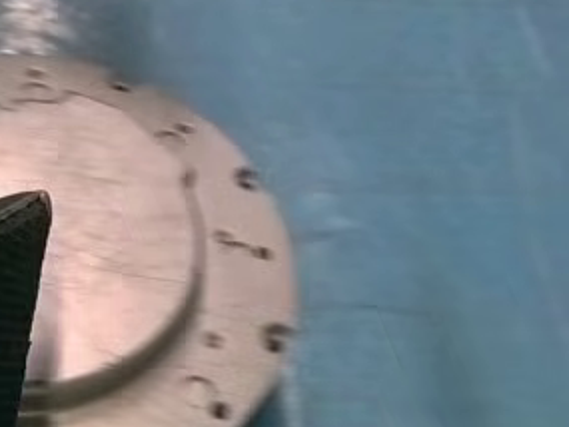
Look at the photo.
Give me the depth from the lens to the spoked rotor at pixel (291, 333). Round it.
I don't see the spoked rotor anywhere in the frame.
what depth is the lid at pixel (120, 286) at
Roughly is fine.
133 mm
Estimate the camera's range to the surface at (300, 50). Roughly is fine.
244 mm
